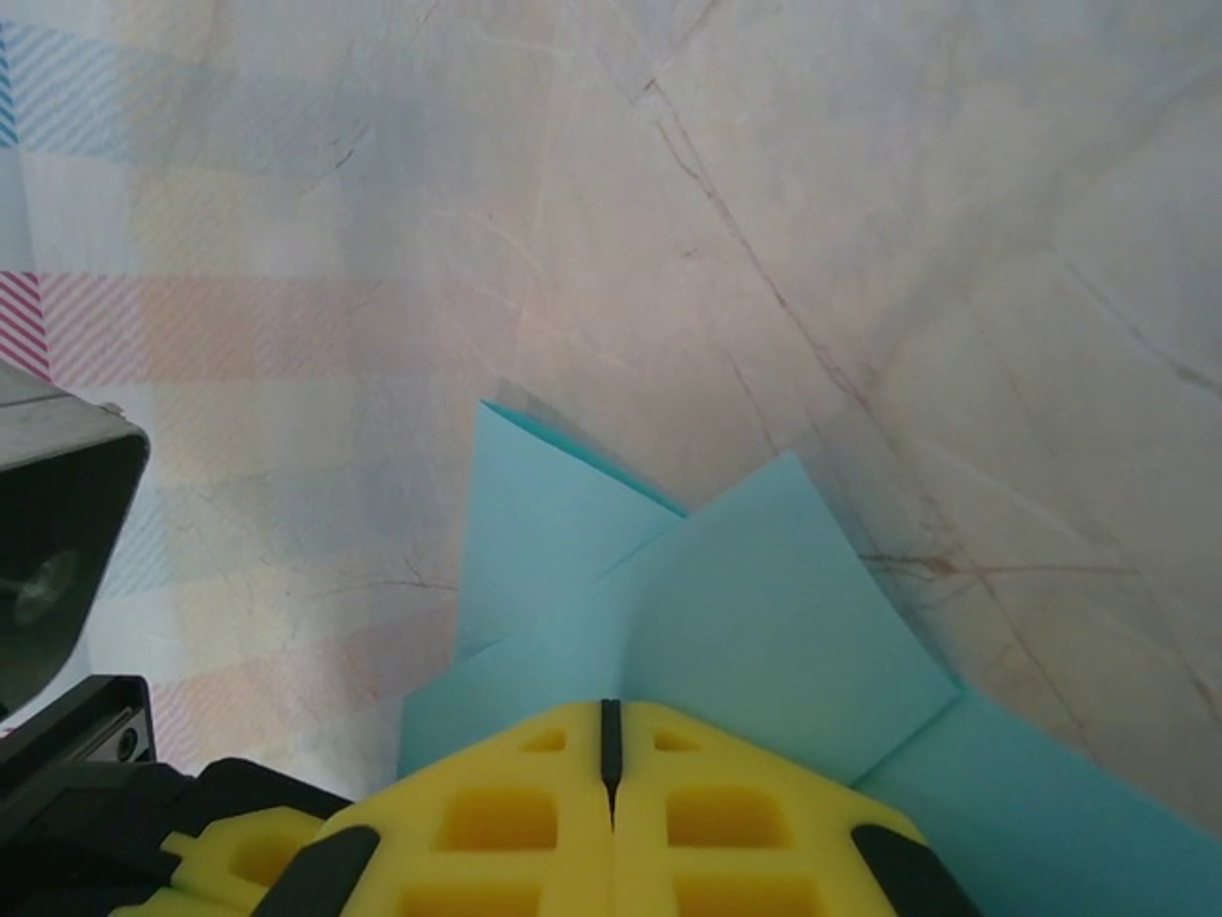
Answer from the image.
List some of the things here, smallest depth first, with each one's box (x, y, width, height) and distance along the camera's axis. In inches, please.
- folded light blue paper: [857, 690, 365, 227]; 2.4 in
- folded light blue paper: [401, 455, 556, 326]; 3.1 in
- folded light blue paper: [456, 403, 228, 256]; 4.1 in

